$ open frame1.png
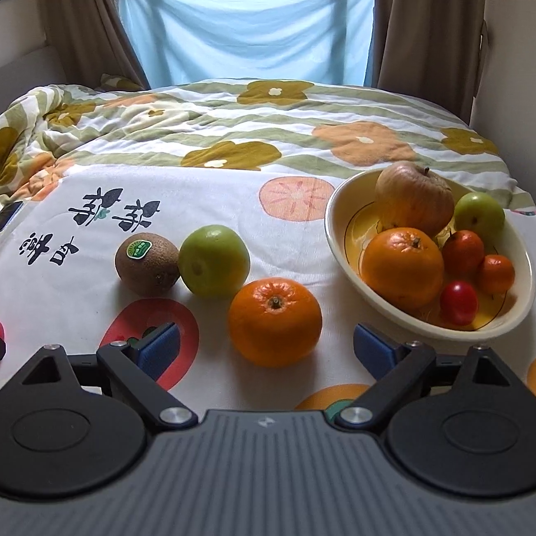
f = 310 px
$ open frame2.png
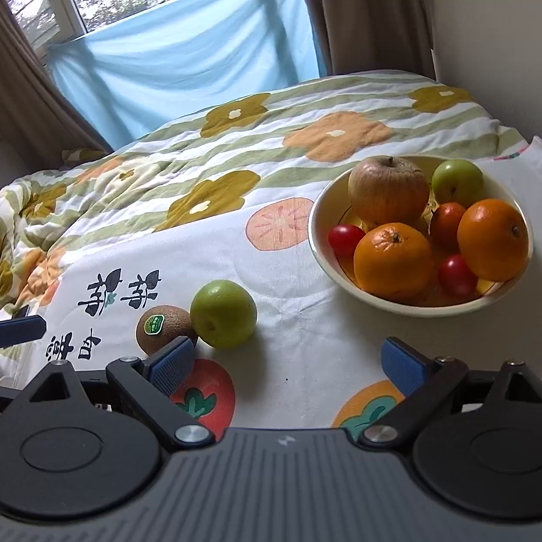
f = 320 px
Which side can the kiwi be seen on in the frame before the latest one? Left
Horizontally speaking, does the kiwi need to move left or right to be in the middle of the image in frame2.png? Right
